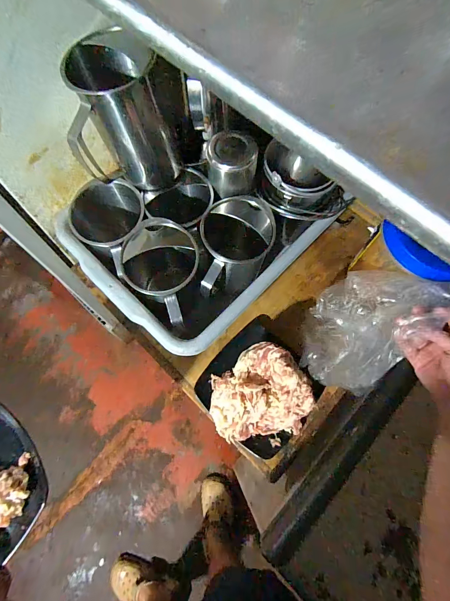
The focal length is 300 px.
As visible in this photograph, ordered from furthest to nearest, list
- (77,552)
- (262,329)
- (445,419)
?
(77,552) > (262,329) > (445,419)

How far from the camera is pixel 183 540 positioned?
1.127 metres

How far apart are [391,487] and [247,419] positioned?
24.0 centimetres

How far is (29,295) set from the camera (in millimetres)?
1435

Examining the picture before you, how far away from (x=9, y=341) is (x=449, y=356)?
1.607 m

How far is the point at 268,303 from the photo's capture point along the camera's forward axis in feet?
2.199

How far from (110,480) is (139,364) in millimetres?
463

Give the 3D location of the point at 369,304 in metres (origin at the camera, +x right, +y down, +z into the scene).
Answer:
(0.252, 0.007, 0.532)

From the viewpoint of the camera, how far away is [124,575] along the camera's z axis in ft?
3.408

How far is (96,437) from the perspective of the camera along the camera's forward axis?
4.170 feet

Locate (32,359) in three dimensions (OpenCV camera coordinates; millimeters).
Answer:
(-846, 257, 1340)

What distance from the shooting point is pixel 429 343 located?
453mm

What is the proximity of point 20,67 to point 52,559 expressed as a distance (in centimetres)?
145.8

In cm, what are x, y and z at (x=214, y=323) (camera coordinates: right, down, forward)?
(-1.8, 3.8, 51.4)

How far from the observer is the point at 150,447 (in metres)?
1.283

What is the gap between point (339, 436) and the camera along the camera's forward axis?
565 mm

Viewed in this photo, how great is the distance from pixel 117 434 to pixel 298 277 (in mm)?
1063

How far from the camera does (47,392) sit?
1.279 metres

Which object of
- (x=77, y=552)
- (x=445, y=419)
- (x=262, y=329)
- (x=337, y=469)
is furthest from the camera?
(x=77, y=552)

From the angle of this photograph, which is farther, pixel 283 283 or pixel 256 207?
pixel 283 283

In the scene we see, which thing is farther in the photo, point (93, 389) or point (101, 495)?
point (93, 389)

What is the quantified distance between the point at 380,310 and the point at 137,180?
473 mm

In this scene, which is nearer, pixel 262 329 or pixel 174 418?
pixel 262 329
